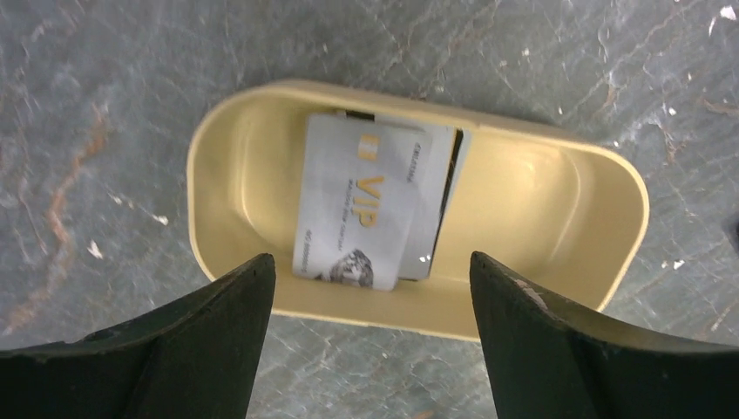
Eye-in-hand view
Estimate how far from the lens the beige oval tray at (558,209) is.
A) 1.0 inches B) 7.7 inches C) 2.0 inches D) 3.9 inches
B)
Is the credit cards at (366,209) set back farther from the camera than point (706,291)?
A) Yes B) No
B)
How far would I have to move to get from point (586,69) to the credit cards at (366,209) in a straight line?
A) 3.2 inches B) 4.7 inches C) 2.2 inches
B)
